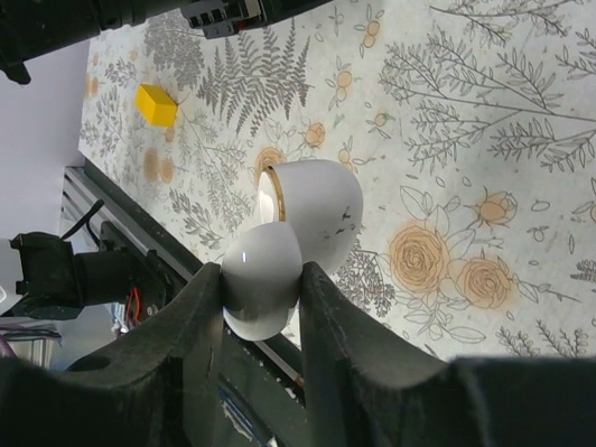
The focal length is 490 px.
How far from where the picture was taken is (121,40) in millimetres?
595

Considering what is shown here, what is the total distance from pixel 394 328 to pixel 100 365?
252 millimetres

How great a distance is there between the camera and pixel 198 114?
462mm

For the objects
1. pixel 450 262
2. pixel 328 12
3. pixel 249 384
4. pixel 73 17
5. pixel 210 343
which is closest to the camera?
pixel 210 343

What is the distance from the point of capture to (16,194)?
0.746m

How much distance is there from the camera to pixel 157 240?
540mm

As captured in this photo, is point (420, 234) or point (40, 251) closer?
point (420, 234)

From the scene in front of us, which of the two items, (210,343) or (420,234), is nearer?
(210,343)

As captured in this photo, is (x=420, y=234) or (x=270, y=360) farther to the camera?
(x=270, y=360)

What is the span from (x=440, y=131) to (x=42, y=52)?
0.691 feet

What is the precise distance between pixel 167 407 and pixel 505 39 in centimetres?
24.9

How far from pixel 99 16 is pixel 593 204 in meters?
0.243

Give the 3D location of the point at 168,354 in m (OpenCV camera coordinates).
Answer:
(-0.021, 0.021, 0.078)

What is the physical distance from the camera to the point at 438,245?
279 mm

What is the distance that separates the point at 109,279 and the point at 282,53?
330mm

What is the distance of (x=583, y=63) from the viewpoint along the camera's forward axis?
0.222m

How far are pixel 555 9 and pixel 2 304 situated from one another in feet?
1.612

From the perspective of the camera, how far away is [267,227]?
13.0cm

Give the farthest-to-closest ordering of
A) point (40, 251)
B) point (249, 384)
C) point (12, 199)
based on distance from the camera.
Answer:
point (12, 199), point (40, 251), point (249, 384)

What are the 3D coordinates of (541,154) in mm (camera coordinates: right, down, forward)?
(115, -33, 237)

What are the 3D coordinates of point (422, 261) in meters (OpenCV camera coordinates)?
(0.072, 0.022, 0.287)

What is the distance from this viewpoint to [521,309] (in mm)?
247

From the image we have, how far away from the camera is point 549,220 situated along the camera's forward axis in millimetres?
235
